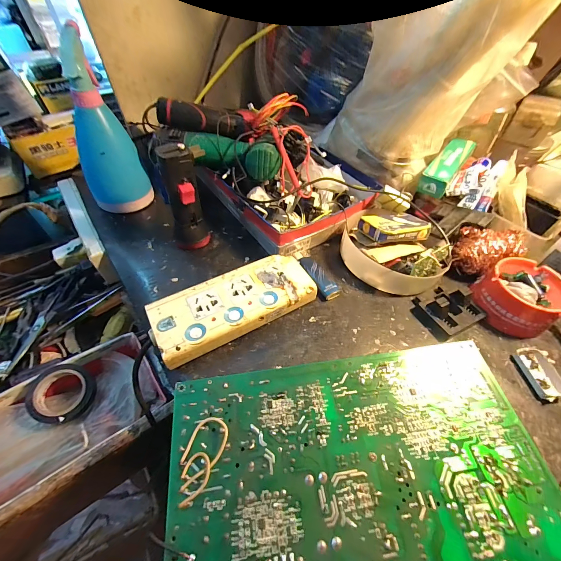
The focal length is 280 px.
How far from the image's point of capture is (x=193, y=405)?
224mm

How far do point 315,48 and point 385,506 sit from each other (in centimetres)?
60.6

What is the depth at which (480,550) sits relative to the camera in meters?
0.18

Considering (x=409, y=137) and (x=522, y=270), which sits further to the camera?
(x=409, y=137)

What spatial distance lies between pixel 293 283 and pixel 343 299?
0.07m

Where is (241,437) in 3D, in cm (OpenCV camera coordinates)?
(-3.0, 12.1, 21.4)

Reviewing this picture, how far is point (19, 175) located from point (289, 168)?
46.3 cm

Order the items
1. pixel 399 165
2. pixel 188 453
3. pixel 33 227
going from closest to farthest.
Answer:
pixel 188 453
pixel 399 165
pixel 33 227

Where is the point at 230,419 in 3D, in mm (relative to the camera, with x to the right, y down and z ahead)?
(-40, 111, 222)

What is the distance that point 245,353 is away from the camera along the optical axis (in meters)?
0.29

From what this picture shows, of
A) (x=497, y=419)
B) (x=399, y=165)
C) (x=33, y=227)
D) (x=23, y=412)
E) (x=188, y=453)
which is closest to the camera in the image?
(x=188, y=453)

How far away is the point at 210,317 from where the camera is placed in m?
0.28

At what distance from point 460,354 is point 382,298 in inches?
4.14

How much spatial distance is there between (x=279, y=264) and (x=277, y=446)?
0.19 m

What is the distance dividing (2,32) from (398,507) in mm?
2535

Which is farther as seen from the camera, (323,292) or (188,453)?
(323,292)

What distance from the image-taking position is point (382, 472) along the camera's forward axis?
0.672 feet

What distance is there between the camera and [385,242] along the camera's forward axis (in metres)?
0.34

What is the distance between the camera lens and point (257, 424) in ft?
0.72

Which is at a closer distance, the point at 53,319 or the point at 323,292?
the point at 323,292

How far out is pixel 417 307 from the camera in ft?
1.11

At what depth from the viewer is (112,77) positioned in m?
0.40

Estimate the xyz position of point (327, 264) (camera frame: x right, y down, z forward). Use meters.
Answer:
(0.064, -0.022, 0.377)
